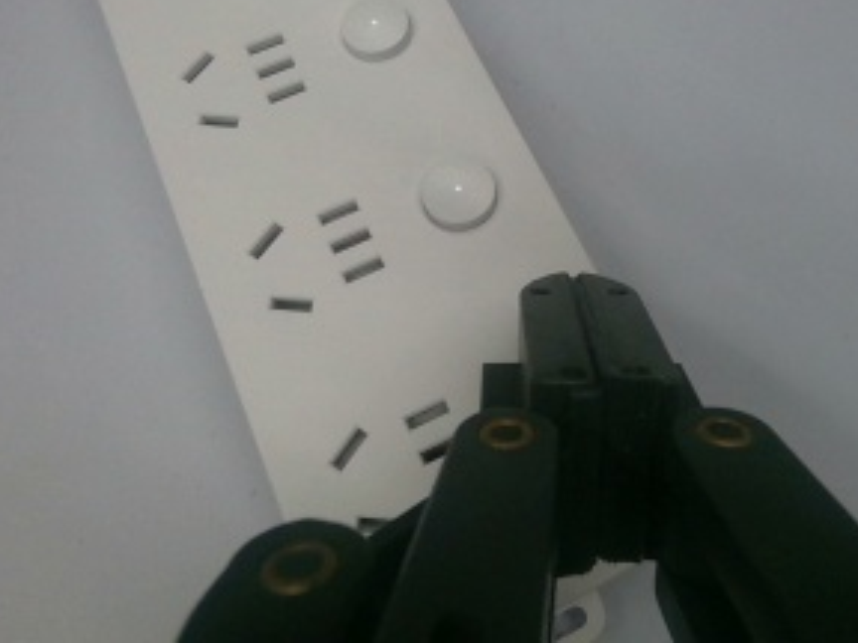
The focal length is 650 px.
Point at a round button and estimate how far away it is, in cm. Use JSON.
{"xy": [457, 194], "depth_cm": 11.9}
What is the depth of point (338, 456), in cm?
10.6
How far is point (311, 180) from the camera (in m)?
0.12
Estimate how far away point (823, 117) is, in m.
0.17
